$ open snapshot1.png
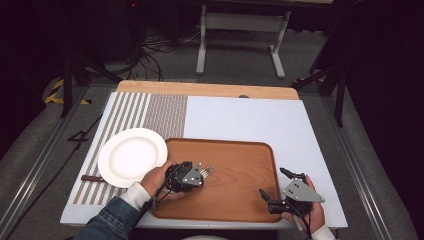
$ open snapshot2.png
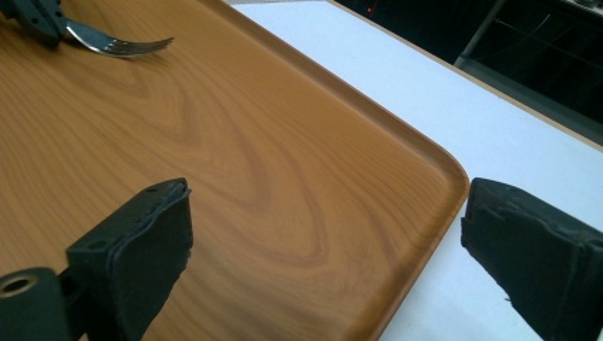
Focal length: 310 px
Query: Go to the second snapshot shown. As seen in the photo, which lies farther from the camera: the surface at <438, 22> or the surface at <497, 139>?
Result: the surface at <438, 22>
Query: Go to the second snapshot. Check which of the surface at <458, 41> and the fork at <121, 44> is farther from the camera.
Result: the surface at <458, 41>
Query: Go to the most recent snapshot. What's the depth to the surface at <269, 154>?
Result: about 7.1in
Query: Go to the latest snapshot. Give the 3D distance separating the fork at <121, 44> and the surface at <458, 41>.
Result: about 67.3in
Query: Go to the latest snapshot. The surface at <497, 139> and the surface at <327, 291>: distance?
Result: about 10.1in
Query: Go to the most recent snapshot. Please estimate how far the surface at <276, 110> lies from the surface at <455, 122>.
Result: about 7.3in
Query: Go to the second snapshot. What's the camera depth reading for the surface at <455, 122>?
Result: about 11.7in
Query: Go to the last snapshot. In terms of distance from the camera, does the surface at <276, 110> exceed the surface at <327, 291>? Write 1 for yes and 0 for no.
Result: 1
